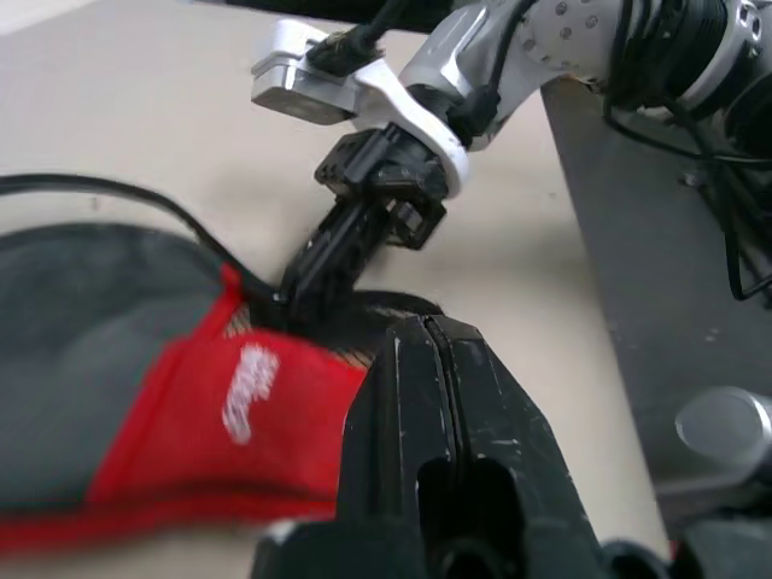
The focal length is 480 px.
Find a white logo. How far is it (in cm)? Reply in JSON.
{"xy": [250, 385], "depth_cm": 19.5}
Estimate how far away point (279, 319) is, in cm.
23.4
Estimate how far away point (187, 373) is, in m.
0.199
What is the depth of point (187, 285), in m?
0.250
